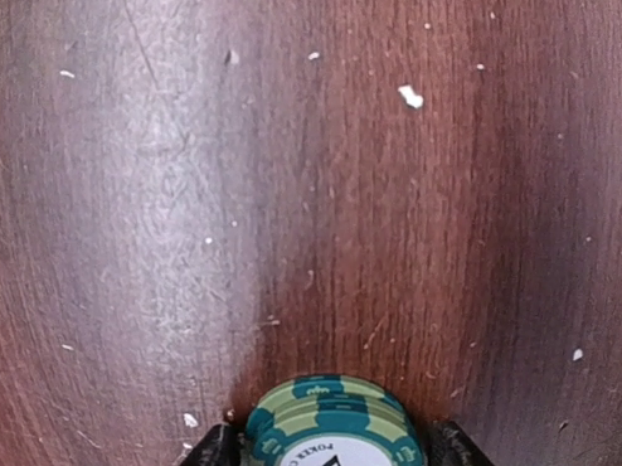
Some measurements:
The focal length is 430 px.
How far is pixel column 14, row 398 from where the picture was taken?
Looking through the camera, pixel column 14, row 398 is about 10.0cm away.
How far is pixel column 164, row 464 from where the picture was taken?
Looking through the camera, pixel column 164, row 464 is about 10.0cm away.
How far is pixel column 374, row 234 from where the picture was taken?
Looking through the camera, pixel column 374, row 234 is about 8.2cm away.
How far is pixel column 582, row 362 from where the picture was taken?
Looking through the camera, pixel column 582, row 362 is about 8.7cm away.
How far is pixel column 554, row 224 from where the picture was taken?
Looking through the camera, pixel column 554, row 224 is about 7.9cm away.
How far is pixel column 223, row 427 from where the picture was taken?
Looking through the camera, pixel column 223, row 427 is about 8.9cm away.
